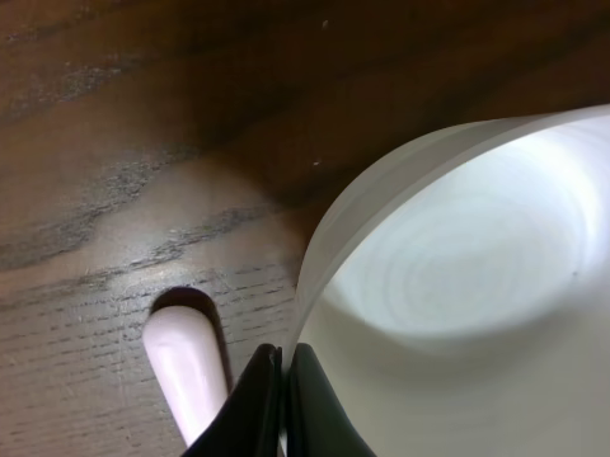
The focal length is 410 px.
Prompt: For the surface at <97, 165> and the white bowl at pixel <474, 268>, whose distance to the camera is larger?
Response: The white bowl at pixel <474, 268>

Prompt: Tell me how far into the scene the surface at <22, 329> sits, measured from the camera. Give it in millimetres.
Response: 123 mm

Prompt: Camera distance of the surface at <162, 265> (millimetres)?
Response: 121 mm

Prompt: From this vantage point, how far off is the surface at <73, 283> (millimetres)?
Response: 119 mm

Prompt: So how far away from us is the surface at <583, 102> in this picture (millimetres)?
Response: 119 mm

